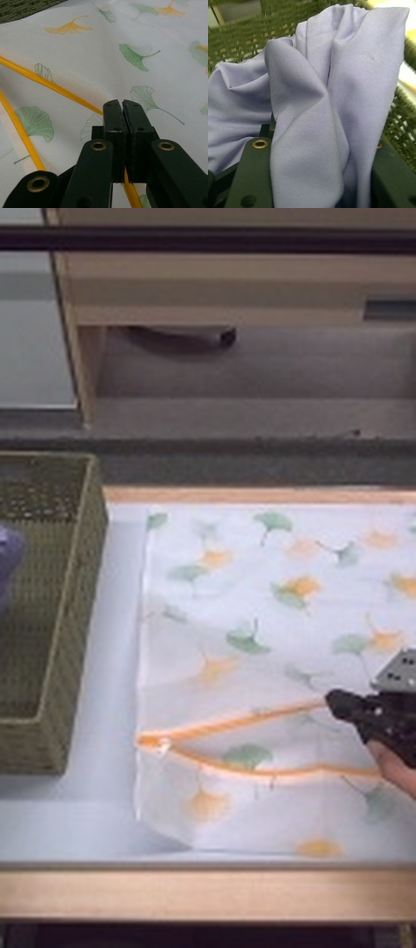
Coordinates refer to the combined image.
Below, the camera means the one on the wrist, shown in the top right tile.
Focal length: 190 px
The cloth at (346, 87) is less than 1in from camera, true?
No.
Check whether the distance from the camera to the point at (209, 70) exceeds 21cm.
Yes.
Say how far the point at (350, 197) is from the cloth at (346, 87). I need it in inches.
About 1.6in.
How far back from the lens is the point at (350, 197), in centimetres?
About 7.1cm.
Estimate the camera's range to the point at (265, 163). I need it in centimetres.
About 6.6cm.
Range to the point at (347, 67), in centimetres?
About 7.7cm.
